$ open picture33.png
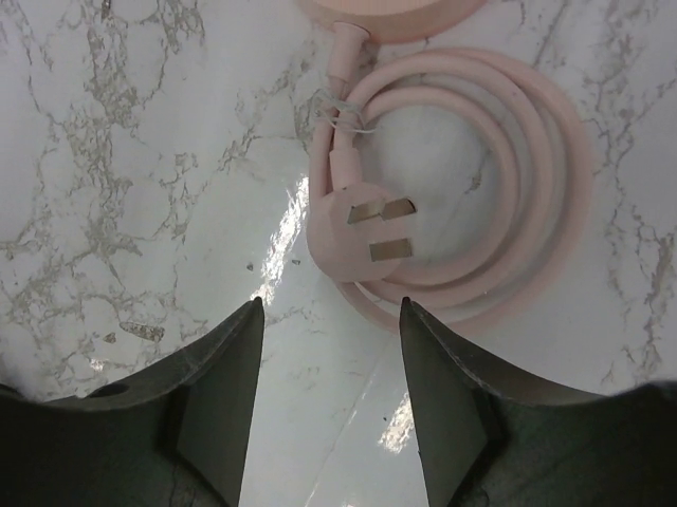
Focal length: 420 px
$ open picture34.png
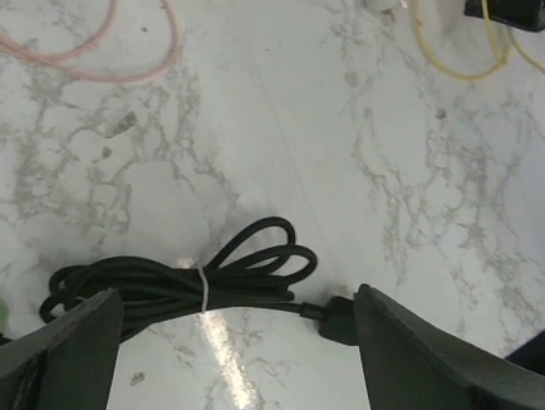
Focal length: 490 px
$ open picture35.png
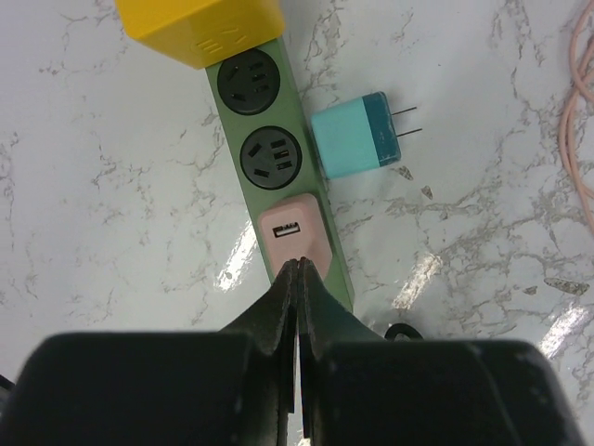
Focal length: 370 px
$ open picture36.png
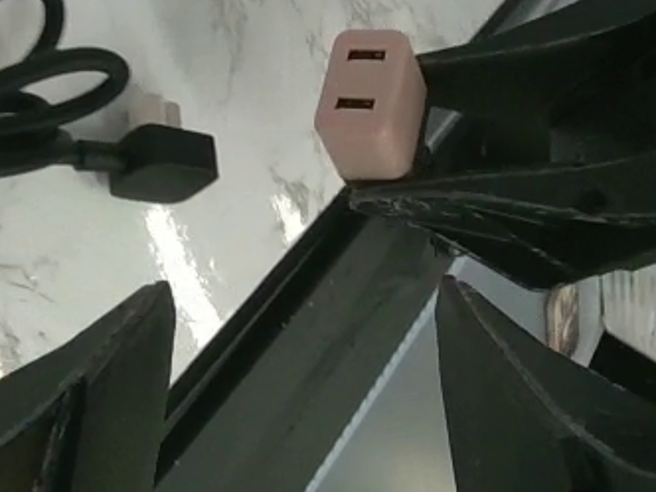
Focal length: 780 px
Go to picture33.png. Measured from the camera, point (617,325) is 16 cm away.
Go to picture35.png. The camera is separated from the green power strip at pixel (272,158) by 21 cm.
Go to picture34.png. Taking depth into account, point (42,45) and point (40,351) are 28 cm apart.
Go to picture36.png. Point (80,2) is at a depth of 27 cm.
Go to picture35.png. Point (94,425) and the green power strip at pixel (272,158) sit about 19 cm from each other.
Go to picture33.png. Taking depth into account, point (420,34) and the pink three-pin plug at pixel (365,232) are 8 cm apart.
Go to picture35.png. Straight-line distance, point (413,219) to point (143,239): 19 cm.
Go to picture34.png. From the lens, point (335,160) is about 40 cm away.
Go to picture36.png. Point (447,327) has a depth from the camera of 13 cm.
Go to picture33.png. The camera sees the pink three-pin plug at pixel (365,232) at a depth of 15 cm.
